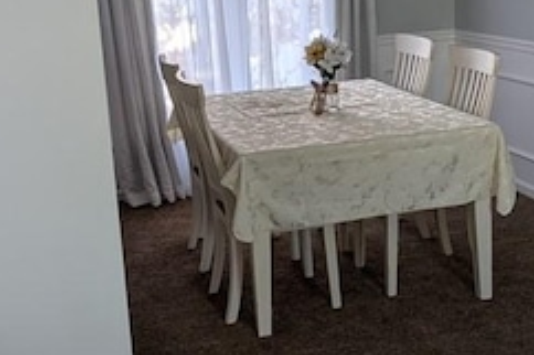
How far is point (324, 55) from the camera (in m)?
4.051
